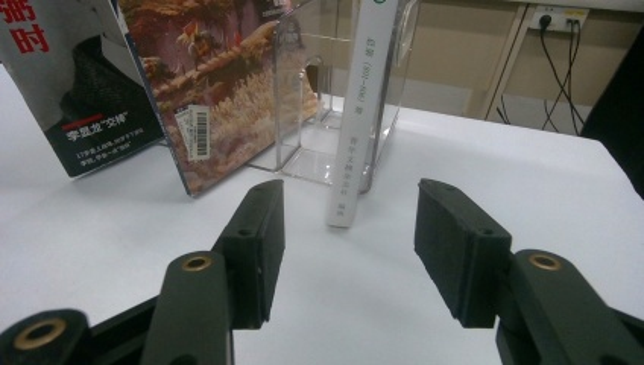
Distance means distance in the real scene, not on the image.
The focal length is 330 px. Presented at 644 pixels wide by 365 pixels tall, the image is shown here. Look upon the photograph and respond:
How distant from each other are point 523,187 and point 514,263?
26.4 centimetres

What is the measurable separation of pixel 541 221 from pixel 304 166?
0.645ft

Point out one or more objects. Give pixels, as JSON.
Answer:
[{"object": "clear rack", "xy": [319, 98]}]

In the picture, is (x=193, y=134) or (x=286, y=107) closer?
(x=193, y=134)

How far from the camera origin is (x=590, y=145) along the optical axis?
363mm

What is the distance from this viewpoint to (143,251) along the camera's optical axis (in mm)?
213

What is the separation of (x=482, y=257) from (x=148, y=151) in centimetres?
31.5

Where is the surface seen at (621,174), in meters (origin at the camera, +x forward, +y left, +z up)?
(0.319, -0.291, 0.009)

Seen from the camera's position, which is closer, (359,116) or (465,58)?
(359,116)

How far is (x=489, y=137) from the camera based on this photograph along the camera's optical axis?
0.365m

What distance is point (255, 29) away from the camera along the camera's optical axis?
28.3 cm

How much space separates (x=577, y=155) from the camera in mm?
343

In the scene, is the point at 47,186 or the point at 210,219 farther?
the point at 47,186

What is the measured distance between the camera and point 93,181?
10.63 inches

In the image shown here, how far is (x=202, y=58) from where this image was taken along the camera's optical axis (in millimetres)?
238

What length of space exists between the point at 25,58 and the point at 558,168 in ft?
1.456

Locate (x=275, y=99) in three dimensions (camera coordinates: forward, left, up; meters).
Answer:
(0.250, 0.035, 0.063)

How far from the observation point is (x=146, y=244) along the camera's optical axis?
0.219 meters
